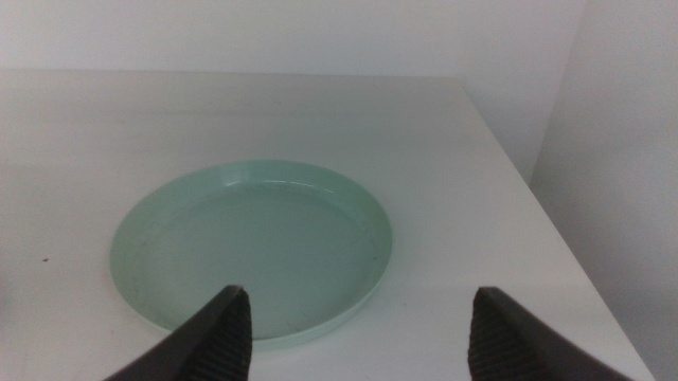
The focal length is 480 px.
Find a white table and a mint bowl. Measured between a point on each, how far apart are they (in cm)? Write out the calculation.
White table: pixel (444, 139), depth ≈ 48.6 cm
Mint bowl: pixel (254, 245), depth ≈ 34.2 cm
Gap in the image plane ≈ 19.3 cm
Depth gap = 48.6 - 34.2 = 14.4 cm
Total distance = √(gap in the image plane² + depth gap²) = √(19.3² + 14.4²) = 24.1 cm
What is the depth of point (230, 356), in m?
0.10
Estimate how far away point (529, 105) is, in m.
0.65
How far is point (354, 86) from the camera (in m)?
0.60
